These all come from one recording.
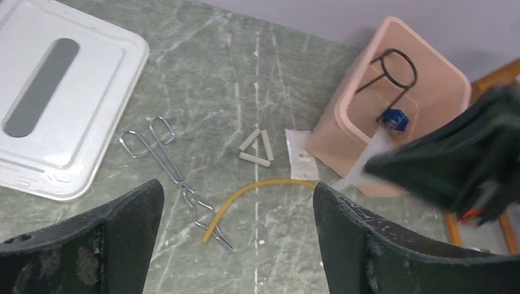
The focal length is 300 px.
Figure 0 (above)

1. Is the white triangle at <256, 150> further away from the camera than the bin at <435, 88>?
No.
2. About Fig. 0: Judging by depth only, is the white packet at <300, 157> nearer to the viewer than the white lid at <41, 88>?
No.
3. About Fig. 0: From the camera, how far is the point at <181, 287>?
Roughly 15.7 in.
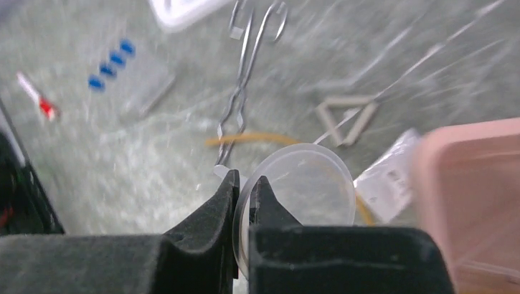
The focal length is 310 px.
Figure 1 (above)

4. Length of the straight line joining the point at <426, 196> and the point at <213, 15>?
Roughly 14.2 in.
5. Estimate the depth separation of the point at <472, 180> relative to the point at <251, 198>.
Roughly 8.7 in.
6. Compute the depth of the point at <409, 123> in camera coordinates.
Roughly 14.1 in.
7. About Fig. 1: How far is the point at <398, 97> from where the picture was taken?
Roughly 14.3 in.
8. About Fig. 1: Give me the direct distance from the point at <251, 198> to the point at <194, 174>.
Roughly 12.4 in.
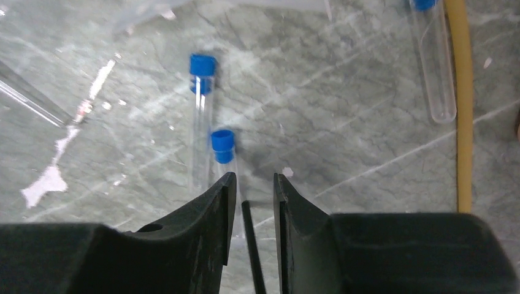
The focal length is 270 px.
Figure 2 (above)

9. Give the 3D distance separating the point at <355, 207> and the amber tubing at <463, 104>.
Roughly 3.6 in.
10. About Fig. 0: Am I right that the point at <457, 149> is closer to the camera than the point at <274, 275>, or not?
Yes.
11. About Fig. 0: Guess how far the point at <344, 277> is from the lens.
Roughly 3.9 in.
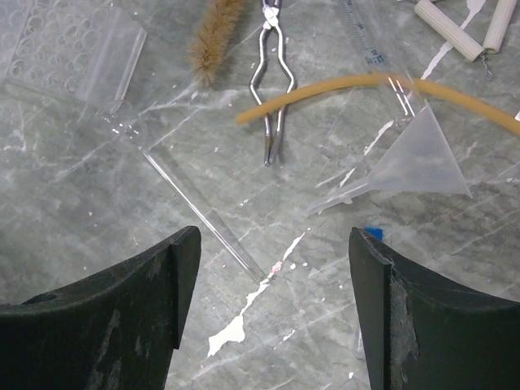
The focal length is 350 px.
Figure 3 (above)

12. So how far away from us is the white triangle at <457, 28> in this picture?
Roughly 8.8 in.
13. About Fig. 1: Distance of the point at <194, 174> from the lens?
Roughly 16.3 in.
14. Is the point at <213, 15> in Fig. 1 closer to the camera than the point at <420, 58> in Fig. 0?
Yes.
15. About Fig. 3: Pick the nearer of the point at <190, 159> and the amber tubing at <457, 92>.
The amber tubing at <457, 92>.
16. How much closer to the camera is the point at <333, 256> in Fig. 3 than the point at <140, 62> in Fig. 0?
9.3 in.
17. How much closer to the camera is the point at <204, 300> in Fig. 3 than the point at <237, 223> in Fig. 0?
7.6 in.
